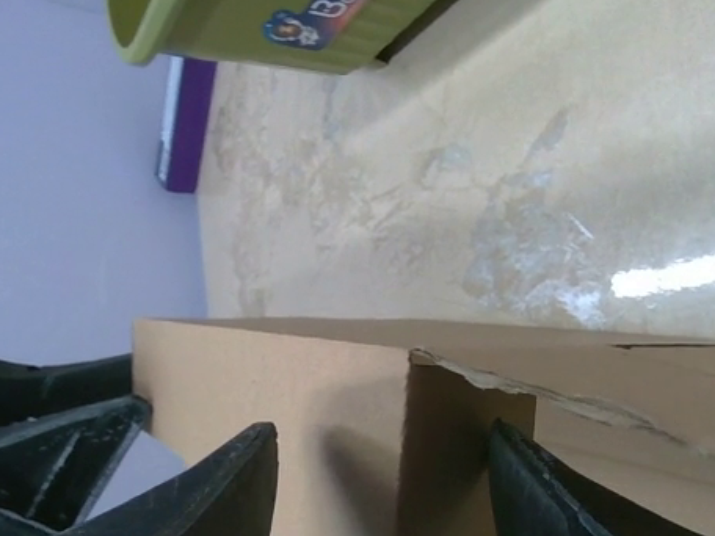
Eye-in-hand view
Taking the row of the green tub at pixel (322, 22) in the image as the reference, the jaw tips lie below it.
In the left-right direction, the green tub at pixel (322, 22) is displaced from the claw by 35 mm to the left.
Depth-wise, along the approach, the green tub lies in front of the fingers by 284 mm.
